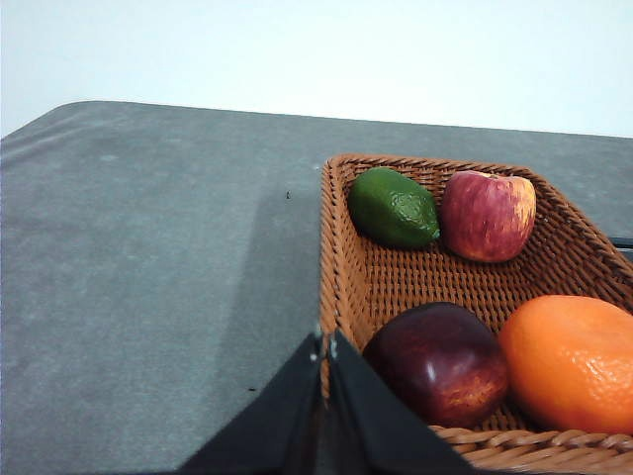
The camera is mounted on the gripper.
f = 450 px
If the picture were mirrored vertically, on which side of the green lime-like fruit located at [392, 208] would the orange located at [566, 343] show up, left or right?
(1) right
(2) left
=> 1
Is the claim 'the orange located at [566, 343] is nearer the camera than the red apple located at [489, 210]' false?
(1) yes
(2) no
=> 2
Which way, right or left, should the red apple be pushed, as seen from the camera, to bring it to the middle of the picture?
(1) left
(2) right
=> 1
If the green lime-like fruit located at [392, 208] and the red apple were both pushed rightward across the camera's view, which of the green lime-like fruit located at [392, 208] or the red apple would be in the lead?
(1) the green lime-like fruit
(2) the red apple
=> 2
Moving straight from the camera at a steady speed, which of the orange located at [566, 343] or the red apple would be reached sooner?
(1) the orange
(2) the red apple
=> 1
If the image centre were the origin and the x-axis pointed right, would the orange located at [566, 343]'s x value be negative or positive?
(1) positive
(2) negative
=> 1
